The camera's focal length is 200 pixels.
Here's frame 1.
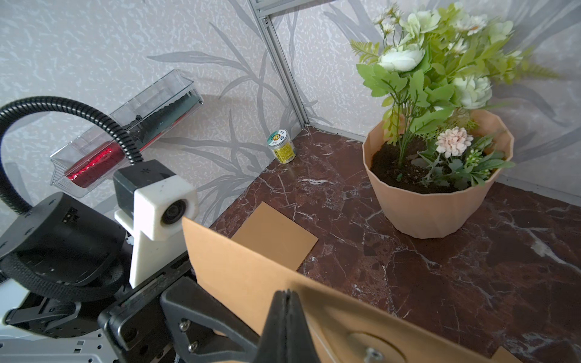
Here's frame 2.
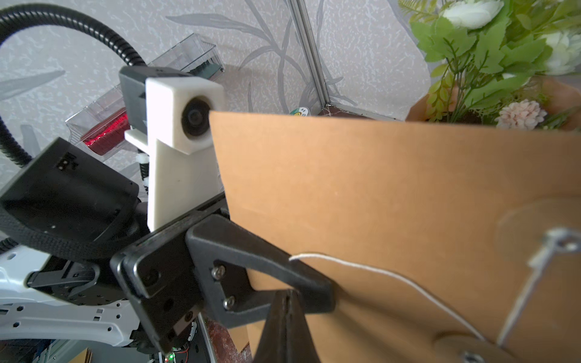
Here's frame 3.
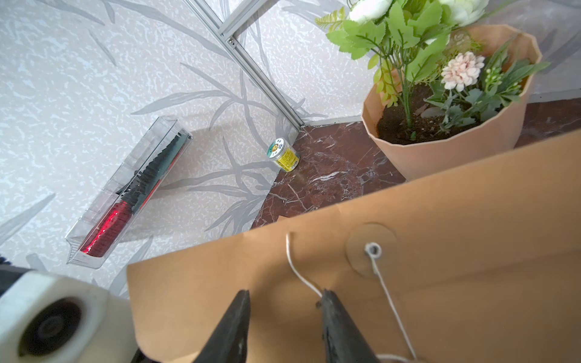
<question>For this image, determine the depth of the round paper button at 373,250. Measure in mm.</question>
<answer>94 millimeters.</answer>
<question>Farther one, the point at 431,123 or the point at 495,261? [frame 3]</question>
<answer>The point at 431,123.</answer>
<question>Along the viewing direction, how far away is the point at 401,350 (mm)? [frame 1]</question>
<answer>88 millimeters.</answer>
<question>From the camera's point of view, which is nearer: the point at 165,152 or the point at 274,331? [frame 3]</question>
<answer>The point at 274,331.</answer>
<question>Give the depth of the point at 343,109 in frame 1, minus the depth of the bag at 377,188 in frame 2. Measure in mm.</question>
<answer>603 millimeters.</answer>
